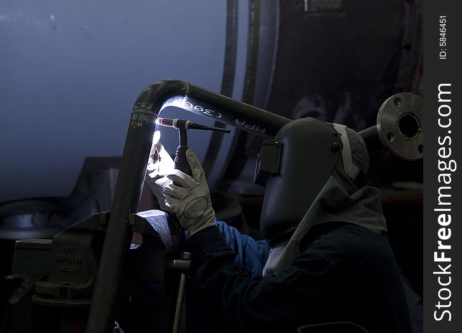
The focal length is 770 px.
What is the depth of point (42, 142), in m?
2.120
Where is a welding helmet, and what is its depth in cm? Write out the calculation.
Location: (300, 171)
Edges: (260, 228), (333, 124)
Span in the image = √((333 - 260)² + (228 - 124)²) = 127 px
True span ≈ 29.3 cm
Distance from the camera = focal length · true span / span in the image = 770 · 29.3 / 127 = 177.6 cm
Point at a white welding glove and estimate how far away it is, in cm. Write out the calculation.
Location: (191, 196)
Edges: (186, 151), (196, 232)
Span in the image = √((196 - 186)² + (232 - 151)²) = 82 px
True span ≈ 18.7 cm
Distance from the camera = focal length · true span / span in the image = 770 · 18.7 / 82 = 175.6 cm
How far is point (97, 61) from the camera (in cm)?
211.0
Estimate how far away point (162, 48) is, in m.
2.161
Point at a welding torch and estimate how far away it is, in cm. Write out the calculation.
Location: (183, 139)
Edges: (181, 170), (188, 120)
Span in the image = √((188 - 181)² + (170 - 120)²) = 50 px
True span ≈ 11.6 cm
Distance from the camera = focal length · true span / span in the image = 770 · 11.6 / 50 = 178.6 cm
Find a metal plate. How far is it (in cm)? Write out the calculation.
Location: (402, 125)
Edges: (399, 94), (407, 160)
Span in the image = √((407 - 399)² + (160 - 94)²) = 66 px
True span ≈ 15.9 cm
Distance from the camera = focal length · true span / span in the image = 770 · 15.9 / 66 = 185.5 cm
